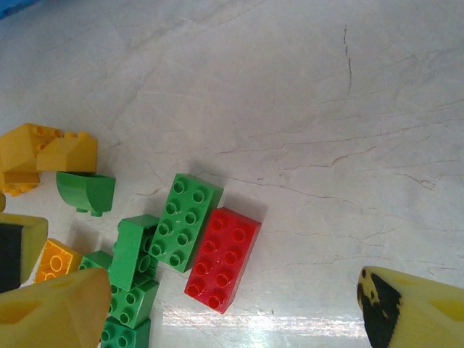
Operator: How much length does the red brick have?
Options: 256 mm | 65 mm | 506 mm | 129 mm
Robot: 65 mm
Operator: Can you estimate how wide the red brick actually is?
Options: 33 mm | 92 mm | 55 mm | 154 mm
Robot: 33 mm
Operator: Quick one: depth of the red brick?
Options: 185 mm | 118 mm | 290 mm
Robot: 185 mm
